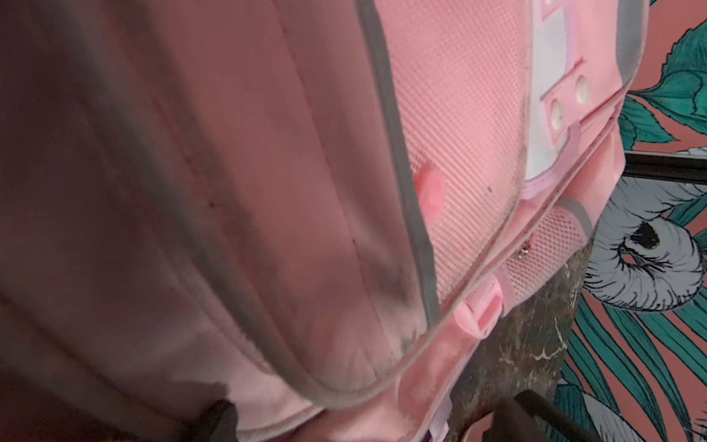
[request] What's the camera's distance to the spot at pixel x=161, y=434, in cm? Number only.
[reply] 8.6
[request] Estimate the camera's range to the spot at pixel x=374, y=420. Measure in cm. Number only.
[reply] 14.6
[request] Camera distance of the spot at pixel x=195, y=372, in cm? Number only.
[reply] 9.0
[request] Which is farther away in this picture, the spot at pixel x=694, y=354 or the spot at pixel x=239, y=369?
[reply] spot at pixel x=694, y=354
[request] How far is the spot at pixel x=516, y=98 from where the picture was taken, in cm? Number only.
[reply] 14.1
